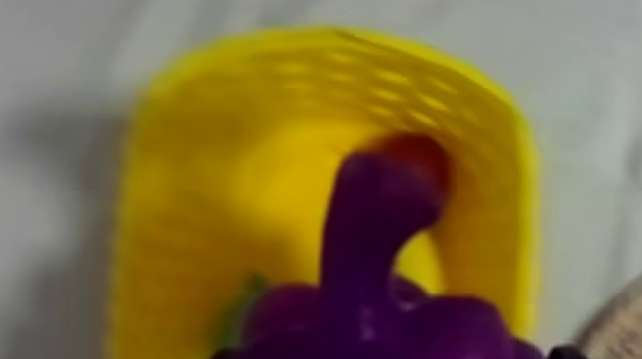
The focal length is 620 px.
sensor-to-surface at 199,287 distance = 34.7 centimetres
Euclidean distance the surface at 596,111 to the surface at 199,287 = 28.4 centimetres
depth of the surface at 106,250 = 39.4 centimetres
more remote of the surface at 74,26 and the surface at 476,100 = the surface at 74,26
3D distance between the surface at 476,100 and the surface at 508,294 = 10.0 centimetres
measured depth of the surface at 596,111 = 39.4 centimetres
depth at the surface at 32,100 = 41.0 centimetres
measured depth of the surface at 508,294 = 27.9 centimetres
